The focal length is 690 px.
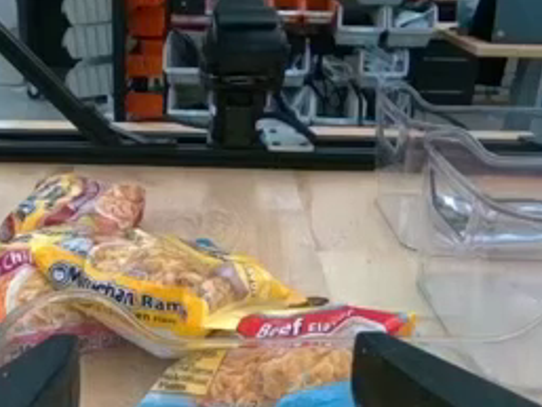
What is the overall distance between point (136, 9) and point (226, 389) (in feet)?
8.435

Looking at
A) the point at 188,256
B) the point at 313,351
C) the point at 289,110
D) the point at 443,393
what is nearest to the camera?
the point at 443,393

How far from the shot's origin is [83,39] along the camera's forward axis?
272.5cm

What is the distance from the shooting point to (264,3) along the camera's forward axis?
28.05 inches

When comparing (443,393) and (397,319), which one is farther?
(397,319)

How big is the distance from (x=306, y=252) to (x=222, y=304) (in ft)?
0.689

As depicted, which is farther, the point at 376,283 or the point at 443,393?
the point at 376,283

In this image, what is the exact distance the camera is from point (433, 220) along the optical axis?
51.1cm

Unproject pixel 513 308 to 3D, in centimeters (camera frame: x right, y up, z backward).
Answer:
(15.6, -7.1, -48.3)

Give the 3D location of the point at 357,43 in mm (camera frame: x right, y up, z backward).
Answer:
(297, 575, -2606)

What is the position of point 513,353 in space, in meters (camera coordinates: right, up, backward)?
(0.148, -0.094, -0.454)

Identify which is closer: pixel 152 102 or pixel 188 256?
pixel 188 256

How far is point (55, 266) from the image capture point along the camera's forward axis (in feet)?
1.248

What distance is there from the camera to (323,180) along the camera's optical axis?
2.435 feet

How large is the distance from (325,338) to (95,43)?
2632 mm

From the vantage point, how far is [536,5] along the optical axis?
242.7 centimetres

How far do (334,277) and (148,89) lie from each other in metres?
2.375

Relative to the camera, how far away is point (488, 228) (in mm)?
450

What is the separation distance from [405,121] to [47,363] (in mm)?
525

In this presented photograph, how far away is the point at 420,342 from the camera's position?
0.458 meters

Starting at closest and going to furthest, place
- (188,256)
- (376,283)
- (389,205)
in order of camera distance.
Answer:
(188,256), (376,283), (389,205)

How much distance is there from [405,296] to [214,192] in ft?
0.790

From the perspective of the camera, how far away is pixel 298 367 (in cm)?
32.3
